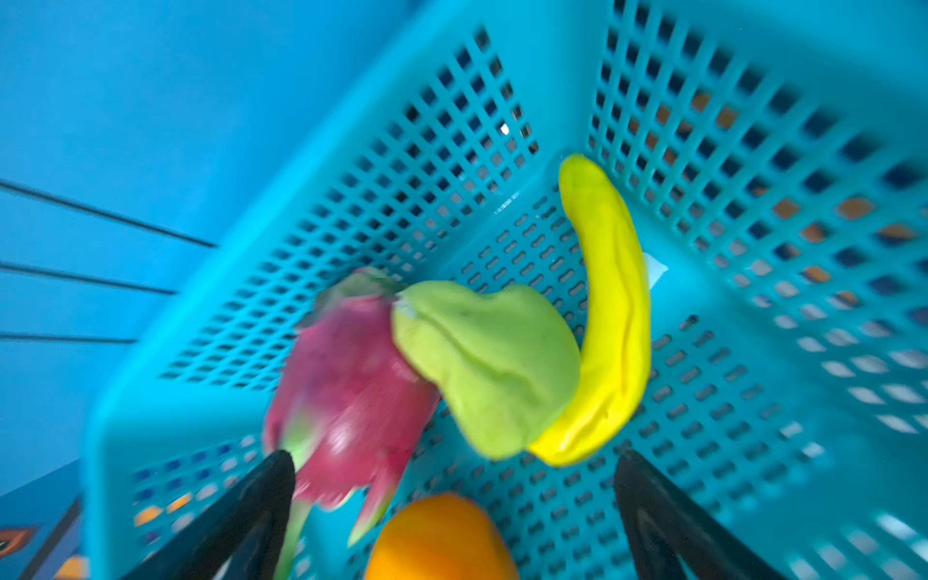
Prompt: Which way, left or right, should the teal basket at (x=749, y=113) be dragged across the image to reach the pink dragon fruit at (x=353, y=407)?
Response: Left.

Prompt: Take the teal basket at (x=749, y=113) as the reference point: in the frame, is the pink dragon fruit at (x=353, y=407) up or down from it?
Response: Down.

